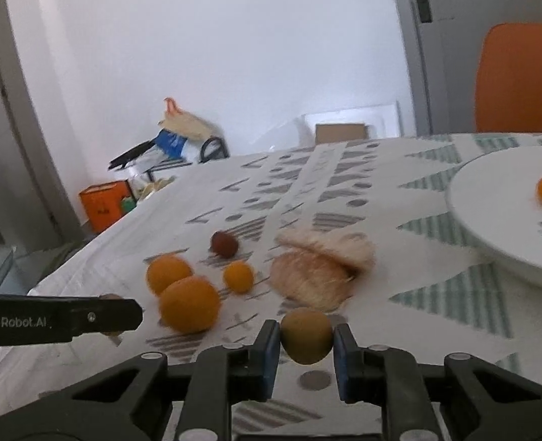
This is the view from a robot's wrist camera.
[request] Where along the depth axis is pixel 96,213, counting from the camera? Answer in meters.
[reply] Pixel 96,213 sits about 2.53 meters away.
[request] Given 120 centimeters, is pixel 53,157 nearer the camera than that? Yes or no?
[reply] no
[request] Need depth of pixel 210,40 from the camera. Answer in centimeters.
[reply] Looks like 179 centimeters.
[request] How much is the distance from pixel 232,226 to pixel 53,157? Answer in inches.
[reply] Roughly 105 inches.
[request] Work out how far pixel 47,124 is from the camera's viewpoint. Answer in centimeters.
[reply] Looks like 237 centimeters.
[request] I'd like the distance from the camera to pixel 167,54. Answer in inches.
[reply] Around 75 inches.
